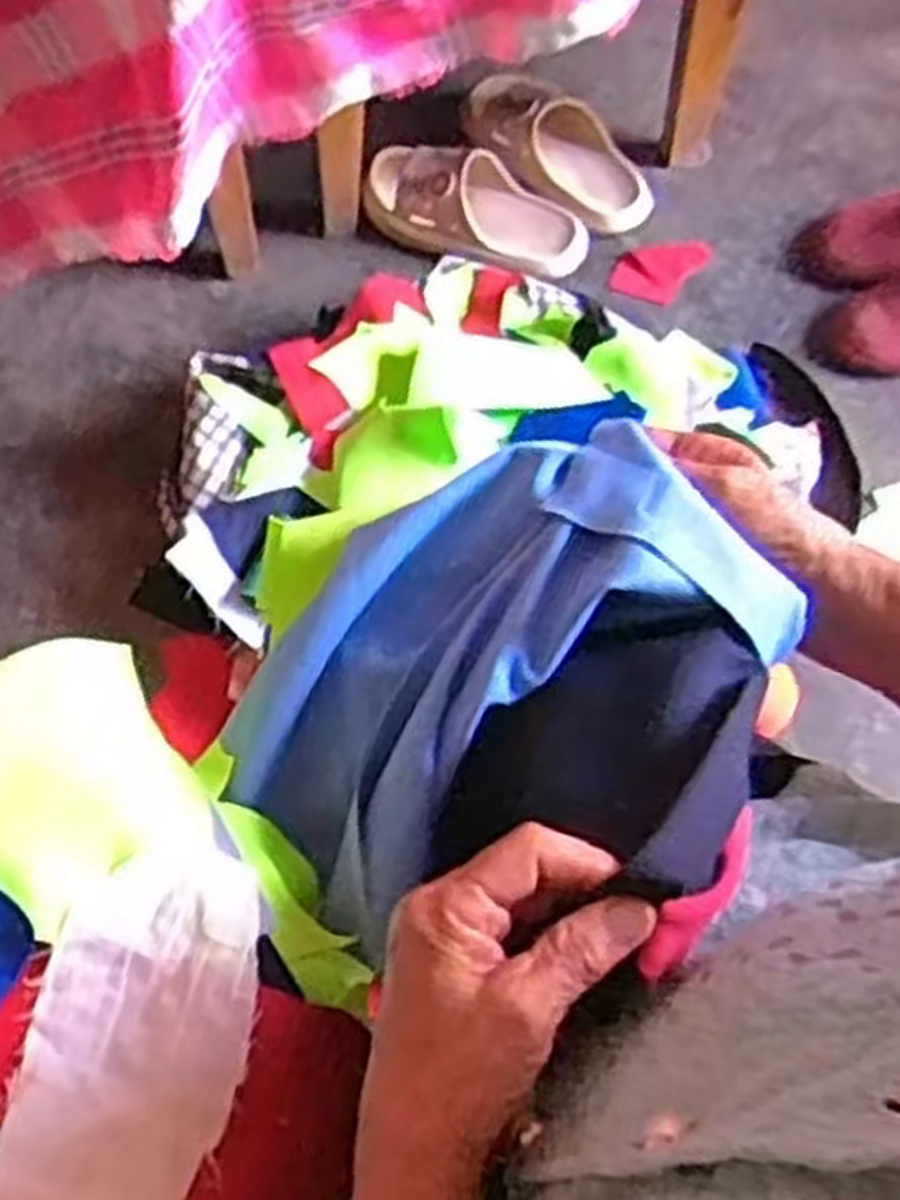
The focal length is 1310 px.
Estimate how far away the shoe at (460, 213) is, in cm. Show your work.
Opposite edges: (362, 181), (587, 230)
Real span across the line of sight ~ 21.9 cm
Span in pixels = sqrt((587 - 362)**2 + (230 - 181)**2) = 230 px
Depth = focal length * real span / span in pixels = 1310 * 21.9 / 230 = 124.7 cm
